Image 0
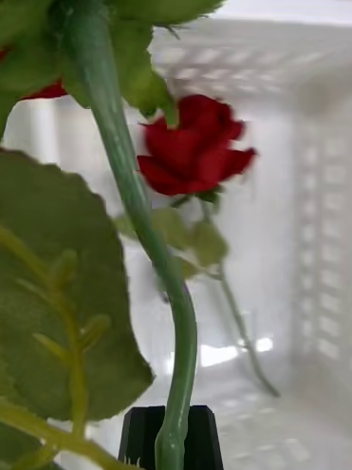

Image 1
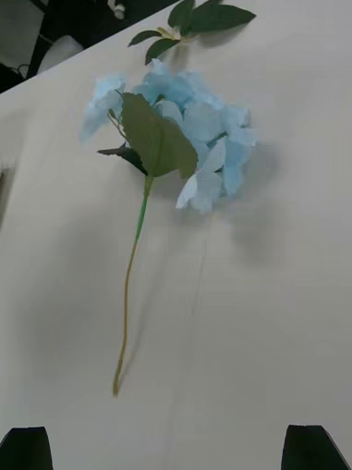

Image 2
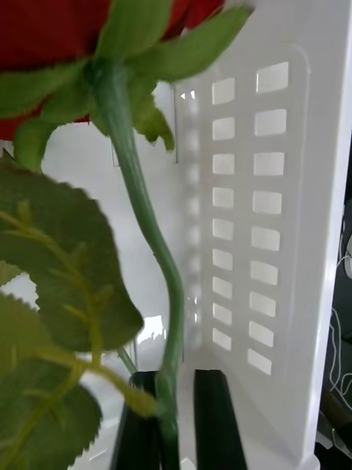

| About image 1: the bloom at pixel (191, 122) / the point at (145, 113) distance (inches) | 1.5 |
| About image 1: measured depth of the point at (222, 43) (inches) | 15.8 |
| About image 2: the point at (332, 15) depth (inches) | 5.5 |
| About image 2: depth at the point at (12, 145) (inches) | 5.6 |
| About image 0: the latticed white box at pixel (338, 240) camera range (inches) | 13.8 |
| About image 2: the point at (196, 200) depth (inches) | 9.3 |
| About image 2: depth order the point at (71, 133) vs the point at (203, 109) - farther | point at (203, 109) |
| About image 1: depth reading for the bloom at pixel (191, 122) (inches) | 11.1 |
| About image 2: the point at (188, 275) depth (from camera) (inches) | 9.7 |
